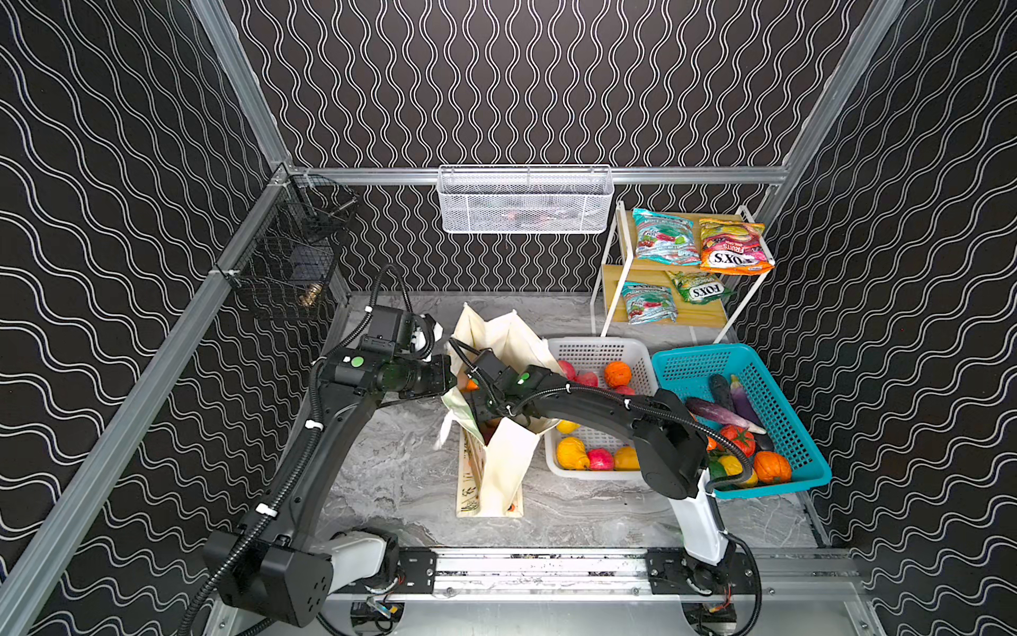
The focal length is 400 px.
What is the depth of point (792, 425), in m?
0.855
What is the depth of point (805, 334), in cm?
89.4
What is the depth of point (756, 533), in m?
0.806
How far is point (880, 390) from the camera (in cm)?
69.7
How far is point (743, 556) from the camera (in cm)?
69.9
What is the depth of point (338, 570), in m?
0.525
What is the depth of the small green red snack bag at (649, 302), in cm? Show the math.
Opposite edges: (625, 303), (673, 300)
Real size ~ 11.3 cm
Apparent size = sqrt((673 - 625)**2 + (303 - 300)**2) = 48 px
Distance = focal length * real size / apparent size = 400 * 11.3 / 48 = 94.2 cm
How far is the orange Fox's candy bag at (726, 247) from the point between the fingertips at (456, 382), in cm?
61.0
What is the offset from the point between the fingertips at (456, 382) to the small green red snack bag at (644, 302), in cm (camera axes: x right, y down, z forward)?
42.1, -16.7, 17.5
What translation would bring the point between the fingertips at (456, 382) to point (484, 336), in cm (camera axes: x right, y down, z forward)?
4.8, -8.7, 7.9
